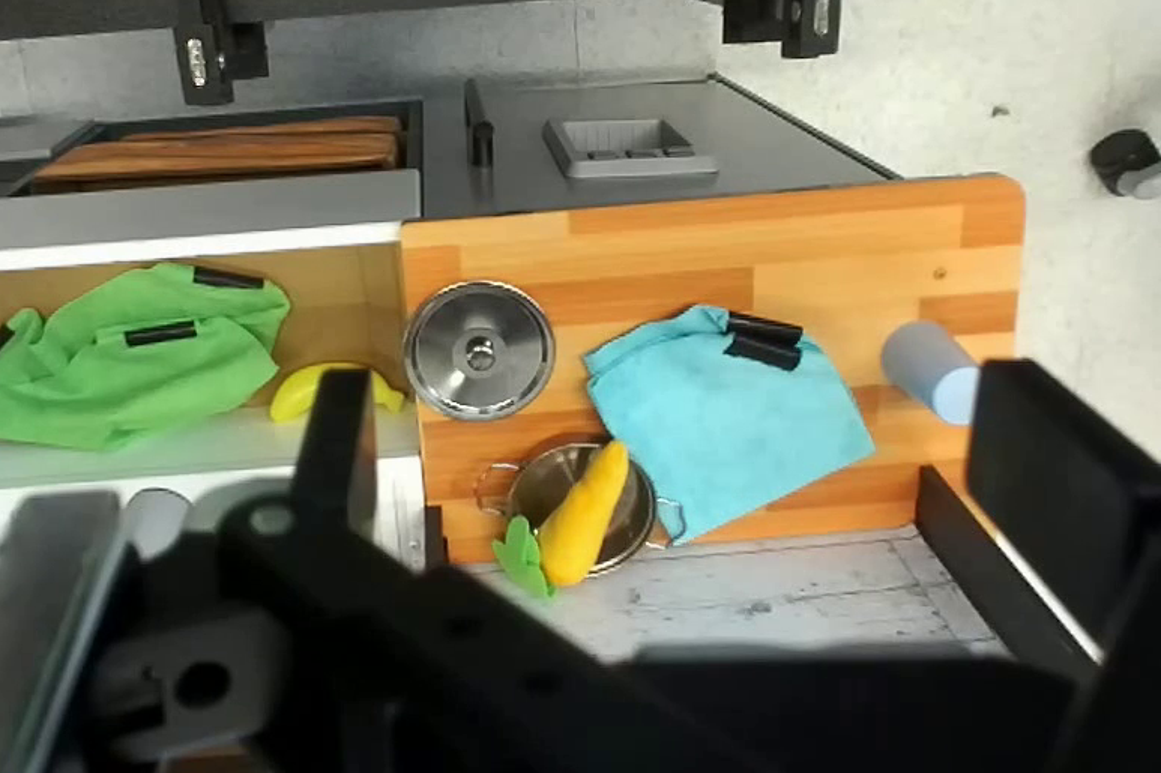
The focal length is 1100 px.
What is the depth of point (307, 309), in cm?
83.2
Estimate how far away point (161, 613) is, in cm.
10.9
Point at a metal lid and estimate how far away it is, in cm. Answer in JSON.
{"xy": [479, 350], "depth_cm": 73.7}
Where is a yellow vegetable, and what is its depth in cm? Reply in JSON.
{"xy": [586, 515], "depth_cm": 72.1}
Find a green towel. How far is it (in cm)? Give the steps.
Pixel: (131, 365)
Edge pixels: (100, 283), (145, 436)
Size in pixels = sqrt((145 - 100)^2 + (436 - 283)^2) = 159 px
Physical size: about 11.6 cm
Distance from the camera = focal length * physical size / size in pixels = 1100 * 11.6 / 159 = 80.3 cm
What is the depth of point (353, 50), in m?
1.251
